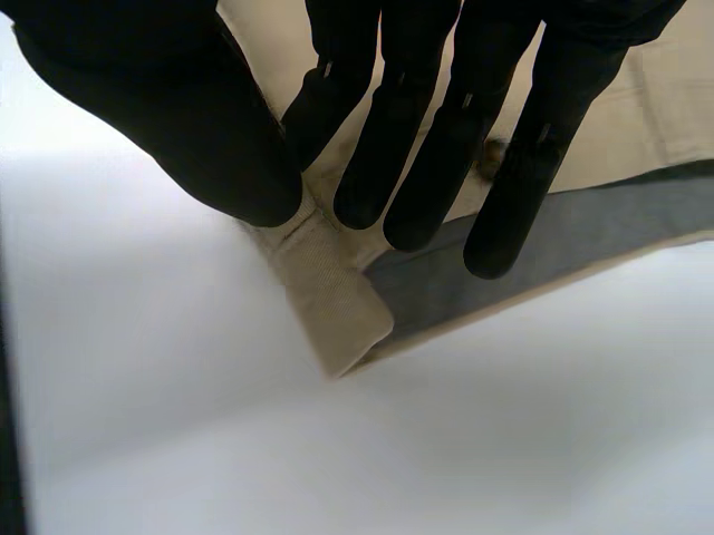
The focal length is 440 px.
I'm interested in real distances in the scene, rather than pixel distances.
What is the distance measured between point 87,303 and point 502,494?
0.211 m

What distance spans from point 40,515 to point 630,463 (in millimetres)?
270

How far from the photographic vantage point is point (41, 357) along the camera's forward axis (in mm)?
200

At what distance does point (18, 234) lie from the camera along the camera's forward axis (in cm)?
20.3

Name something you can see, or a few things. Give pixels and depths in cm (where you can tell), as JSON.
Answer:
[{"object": "white table", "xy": [501, 447], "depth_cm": 20.3}, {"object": "tan trousers", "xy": [329, 301]}]

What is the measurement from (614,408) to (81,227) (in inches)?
10.39

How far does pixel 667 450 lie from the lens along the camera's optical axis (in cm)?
20.4

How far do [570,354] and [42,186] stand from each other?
0.858 feet

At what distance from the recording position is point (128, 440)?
19.7cm

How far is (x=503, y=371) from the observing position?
0.206 meters

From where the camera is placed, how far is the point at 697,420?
8.07 inches

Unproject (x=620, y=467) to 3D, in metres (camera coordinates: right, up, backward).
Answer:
(0.125, -0.095, -0.203)

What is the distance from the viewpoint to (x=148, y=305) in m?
0.202

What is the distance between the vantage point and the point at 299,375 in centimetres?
20.2

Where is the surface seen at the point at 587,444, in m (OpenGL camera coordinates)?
(0.110, -0.085, -0.204)
